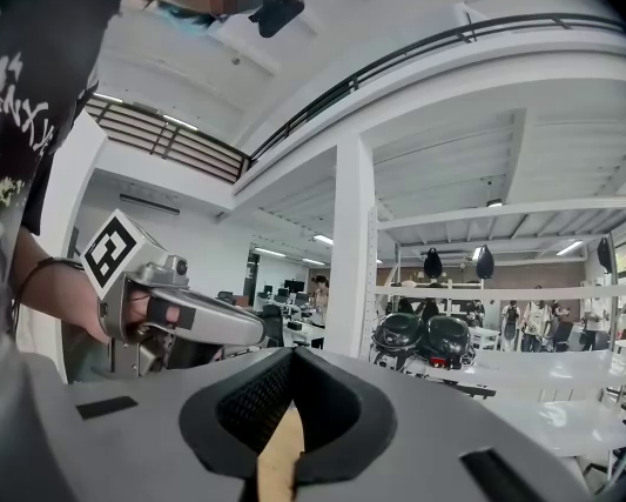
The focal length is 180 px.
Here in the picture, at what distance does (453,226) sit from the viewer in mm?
1034

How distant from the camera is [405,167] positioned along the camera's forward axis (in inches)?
78.37

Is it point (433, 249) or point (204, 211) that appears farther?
point (204, 211)

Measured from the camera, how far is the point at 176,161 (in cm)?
249.4

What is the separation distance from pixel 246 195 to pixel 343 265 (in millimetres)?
2251

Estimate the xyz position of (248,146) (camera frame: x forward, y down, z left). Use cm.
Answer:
(421.2, -282.4, 165.7)

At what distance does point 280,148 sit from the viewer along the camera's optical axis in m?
2.04

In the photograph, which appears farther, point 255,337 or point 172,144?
point 172,144

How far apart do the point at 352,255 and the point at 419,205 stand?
228.8 centimetres

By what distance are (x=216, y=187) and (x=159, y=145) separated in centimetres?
135.9

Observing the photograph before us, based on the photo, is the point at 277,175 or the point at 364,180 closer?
the point at 364,180

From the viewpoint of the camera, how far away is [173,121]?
2.33 metres

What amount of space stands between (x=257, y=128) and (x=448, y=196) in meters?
4.32

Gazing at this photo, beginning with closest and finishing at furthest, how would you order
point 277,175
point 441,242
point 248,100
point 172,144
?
point 441,242, point 277,175, point 172,144, point 248,100

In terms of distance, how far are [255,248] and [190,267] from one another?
170.9 centimetres

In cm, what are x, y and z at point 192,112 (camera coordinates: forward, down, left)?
(347.9, -381.8, 310.5)

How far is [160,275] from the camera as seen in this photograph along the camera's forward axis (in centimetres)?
13.6

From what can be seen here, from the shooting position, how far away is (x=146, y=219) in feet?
9.05

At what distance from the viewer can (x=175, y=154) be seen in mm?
2468

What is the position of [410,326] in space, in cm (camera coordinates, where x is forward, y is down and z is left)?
(102.3, 47.0, -63.5)

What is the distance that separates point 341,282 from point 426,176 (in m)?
1.95

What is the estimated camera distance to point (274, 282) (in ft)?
15.92

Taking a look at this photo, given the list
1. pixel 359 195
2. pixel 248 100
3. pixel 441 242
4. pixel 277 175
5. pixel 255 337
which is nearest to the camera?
pixel 255 337
